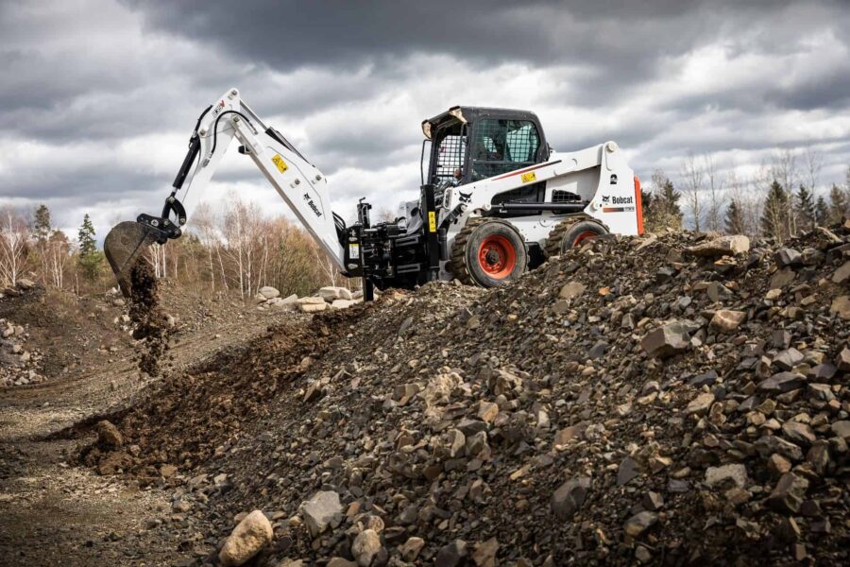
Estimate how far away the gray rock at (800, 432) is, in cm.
422.7
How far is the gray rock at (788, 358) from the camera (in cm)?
477.3
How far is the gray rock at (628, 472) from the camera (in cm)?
446.5
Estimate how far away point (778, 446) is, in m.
4.18
